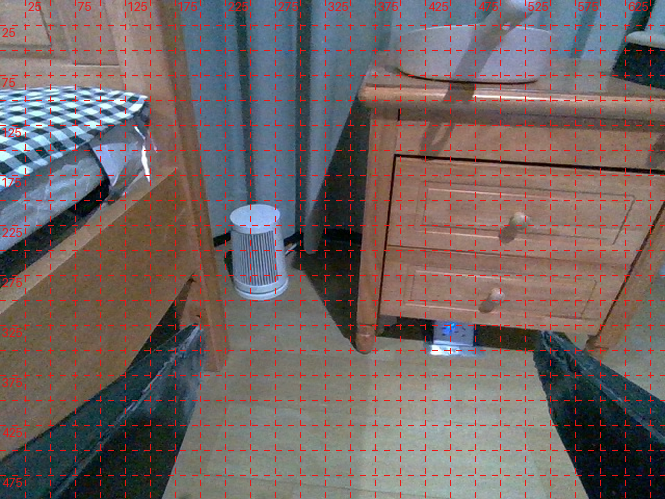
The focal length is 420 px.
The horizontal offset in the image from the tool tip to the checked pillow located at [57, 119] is 26.6 cm left.
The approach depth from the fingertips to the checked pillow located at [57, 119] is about 32.1 cm.
